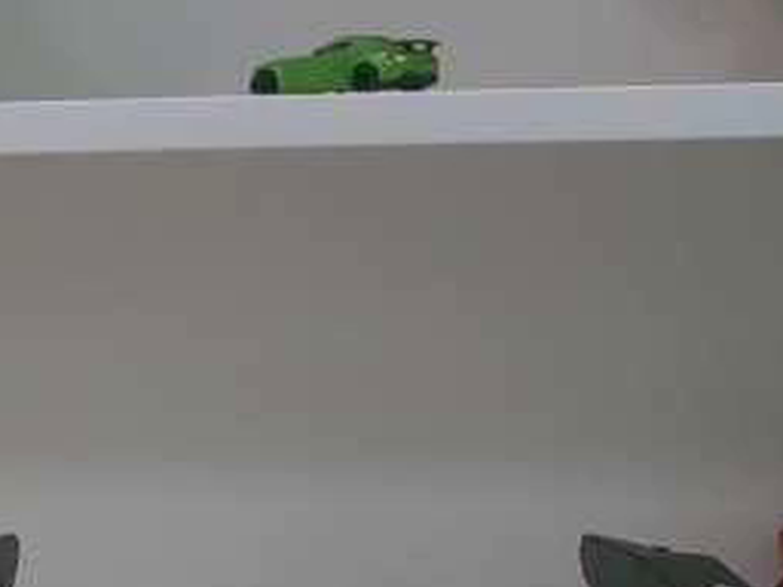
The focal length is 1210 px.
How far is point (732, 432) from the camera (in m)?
0.653
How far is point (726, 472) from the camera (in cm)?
65.6
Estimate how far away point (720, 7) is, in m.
0.623
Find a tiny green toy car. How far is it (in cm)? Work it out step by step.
Location: (362, 65)
Endpoints: (257, 68), (438, 62)
Apparent size = sqrt((438 - 257)^2 + (68 - 62)^2) = 181 px
True size ≈ 7.6 cm
Distance from the camera = focal length * true size / apparent size = 1210 * 7.6 / 181 = 50.8 cm
